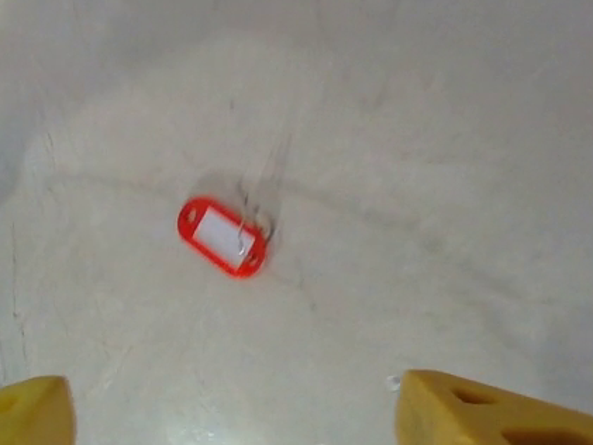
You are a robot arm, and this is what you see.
> The red oblong plastic key tag is how far from the camera? [inches] Round it.
9 in
> What's the grasp width for the red oblong plastic key tag? [inches] Round it.
1 in
